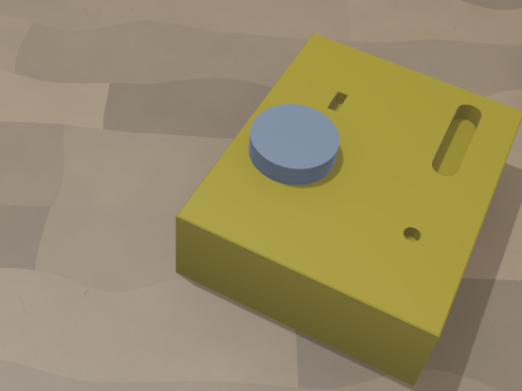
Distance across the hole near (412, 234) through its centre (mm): 6
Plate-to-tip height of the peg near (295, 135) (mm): 9
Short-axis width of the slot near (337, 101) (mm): 4
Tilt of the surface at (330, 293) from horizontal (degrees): 89
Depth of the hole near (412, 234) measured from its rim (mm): 5
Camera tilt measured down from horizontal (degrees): 50
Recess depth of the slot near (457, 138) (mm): 8
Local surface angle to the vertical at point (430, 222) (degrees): 90
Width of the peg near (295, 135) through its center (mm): 32
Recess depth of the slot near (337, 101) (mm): 6
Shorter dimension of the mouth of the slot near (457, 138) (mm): 10
